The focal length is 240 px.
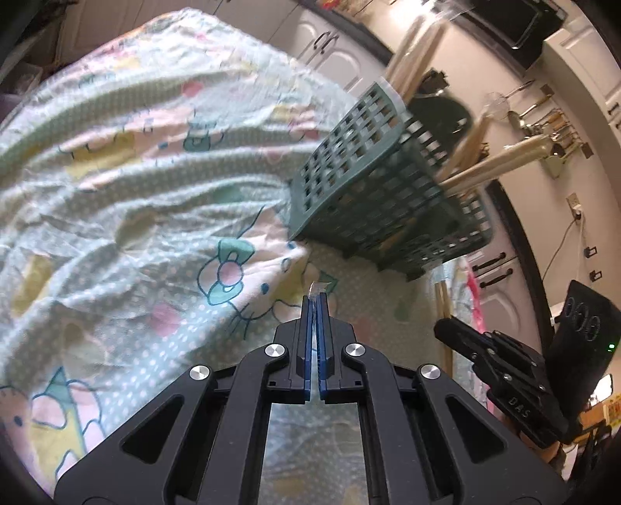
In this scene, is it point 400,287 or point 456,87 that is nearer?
point 400,287

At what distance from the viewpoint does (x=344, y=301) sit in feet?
0.610

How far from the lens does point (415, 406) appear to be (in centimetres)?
5.9

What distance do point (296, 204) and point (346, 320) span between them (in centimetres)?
10.0

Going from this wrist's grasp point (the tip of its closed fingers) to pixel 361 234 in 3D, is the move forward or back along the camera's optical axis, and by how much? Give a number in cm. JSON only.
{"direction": "forward", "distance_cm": 5.8}

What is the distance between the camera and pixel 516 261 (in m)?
0.538

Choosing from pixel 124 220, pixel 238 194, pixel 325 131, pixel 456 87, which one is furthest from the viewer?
pixel 456 87

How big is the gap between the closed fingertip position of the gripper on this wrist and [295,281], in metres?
0.036

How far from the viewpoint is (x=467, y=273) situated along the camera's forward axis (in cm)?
42.5

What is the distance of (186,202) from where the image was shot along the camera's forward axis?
0.138 meters

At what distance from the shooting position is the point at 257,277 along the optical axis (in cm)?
14.0

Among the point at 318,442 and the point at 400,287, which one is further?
the point at 400,287

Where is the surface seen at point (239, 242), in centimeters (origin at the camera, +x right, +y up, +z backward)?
(-4.6, 0.3, -14.9)

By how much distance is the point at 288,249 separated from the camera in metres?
0.171

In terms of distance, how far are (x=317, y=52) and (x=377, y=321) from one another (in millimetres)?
1198

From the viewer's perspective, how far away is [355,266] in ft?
0.702

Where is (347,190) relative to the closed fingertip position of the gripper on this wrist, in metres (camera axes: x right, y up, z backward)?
(0.023, 0.070, -0.012)

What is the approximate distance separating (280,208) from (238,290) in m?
0.082

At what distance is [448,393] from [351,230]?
0.141m

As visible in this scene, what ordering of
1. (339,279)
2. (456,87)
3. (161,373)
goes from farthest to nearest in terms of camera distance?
(456,87)
(339,279)
(161,373)

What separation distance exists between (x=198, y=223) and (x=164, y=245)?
2.8cm

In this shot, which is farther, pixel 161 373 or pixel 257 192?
pixel 257 192

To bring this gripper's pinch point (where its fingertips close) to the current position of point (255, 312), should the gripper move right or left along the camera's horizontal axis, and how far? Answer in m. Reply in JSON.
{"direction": "left", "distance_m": 0.032}

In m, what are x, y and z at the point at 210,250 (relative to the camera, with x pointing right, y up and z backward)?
(-0.059, -0.002, -0.134)

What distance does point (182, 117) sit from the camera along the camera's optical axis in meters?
0.160

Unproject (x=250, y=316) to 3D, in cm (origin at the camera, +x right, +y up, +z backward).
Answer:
(-3.4, -3.9, -13.0)

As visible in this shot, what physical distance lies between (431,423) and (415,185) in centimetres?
13.2
